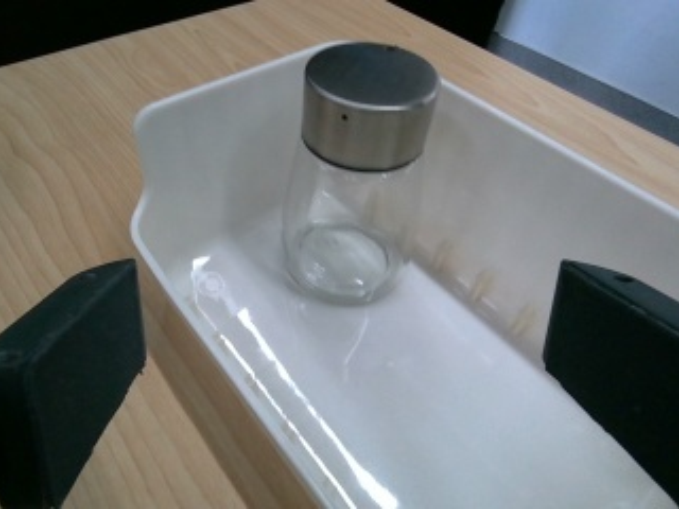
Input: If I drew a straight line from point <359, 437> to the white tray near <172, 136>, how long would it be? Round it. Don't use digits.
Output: Fifteen centimetres.
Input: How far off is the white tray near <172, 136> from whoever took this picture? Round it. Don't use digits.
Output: Nineteen centimetres.
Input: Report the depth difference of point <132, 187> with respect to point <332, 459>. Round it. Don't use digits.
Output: Nine centimetres.
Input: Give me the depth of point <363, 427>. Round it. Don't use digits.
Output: Nineteen centimetres.
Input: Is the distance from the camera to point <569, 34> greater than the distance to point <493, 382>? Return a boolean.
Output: True
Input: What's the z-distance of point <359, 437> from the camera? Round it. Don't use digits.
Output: Nineteen centimetres.
